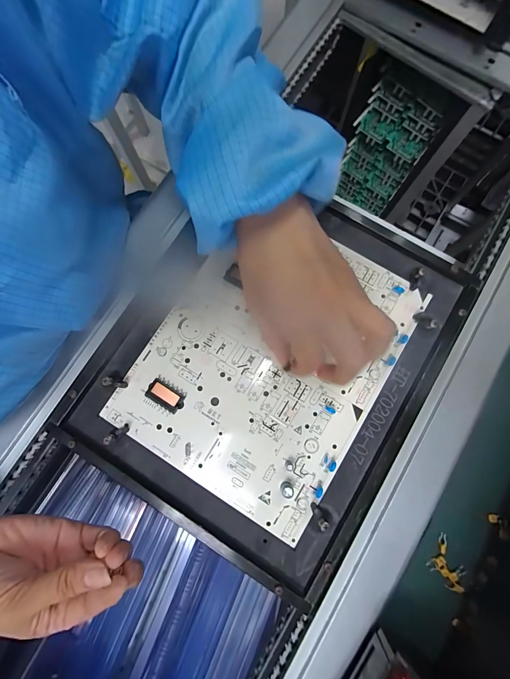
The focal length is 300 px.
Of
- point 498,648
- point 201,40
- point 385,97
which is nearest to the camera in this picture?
point 201,40

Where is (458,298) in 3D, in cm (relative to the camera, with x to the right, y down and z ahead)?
(19.6, -4.0, 29.3)

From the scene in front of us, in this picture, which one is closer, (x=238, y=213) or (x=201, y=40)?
(x=238, y=213)

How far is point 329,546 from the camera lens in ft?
0.83

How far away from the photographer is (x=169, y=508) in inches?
10.20

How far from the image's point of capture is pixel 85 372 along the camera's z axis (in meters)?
0.28

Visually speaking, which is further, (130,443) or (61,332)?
(130,443)

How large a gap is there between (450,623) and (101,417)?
0.34 meters

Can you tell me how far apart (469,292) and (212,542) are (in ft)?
1.07

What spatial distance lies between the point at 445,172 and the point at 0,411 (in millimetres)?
1300

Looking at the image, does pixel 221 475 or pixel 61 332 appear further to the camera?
pixel 221 475

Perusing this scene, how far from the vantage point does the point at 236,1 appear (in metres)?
0.20

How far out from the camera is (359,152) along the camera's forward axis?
2.011 ft

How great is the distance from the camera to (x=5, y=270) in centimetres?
17.4

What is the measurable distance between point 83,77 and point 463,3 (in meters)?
0.46

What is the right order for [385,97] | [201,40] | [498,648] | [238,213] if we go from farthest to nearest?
[385,97], [498,648], [201,40], [238,213]

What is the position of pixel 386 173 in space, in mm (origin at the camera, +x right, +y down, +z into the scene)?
(263, -333, 609)

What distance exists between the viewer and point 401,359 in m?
0.29

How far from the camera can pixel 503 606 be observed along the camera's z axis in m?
0.24

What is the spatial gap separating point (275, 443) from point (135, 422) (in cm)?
12.9

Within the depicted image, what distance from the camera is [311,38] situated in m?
0.36

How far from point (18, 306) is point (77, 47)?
0.17 m

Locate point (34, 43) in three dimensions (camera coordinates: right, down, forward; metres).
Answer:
(-0.125, -0.167, 0.172)
